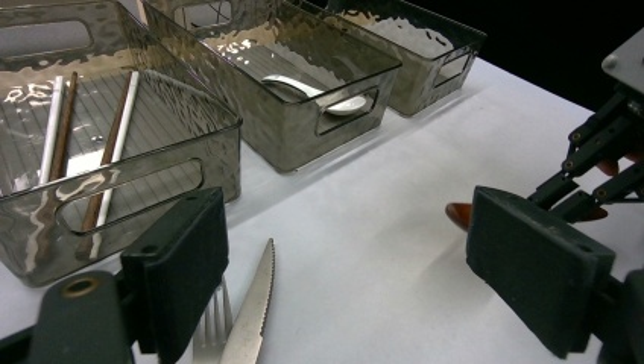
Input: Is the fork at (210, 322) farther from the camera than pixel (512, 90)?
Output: no
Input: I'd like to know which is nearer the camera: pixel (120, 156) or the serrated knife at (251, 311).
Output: the serrated knife at (251, 311)
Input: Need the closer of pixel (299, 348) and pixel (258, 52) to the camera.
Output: pixel (299, 348)
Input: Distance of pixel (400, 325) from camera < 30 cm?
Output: yes
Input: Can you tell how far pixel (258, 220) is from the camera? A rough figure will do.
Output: 26 cm
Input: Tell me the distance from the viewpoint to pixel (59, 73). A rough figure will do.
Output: 35 cm
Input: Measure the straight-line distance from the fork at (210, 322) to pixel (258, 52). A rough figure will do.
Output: 38 cm
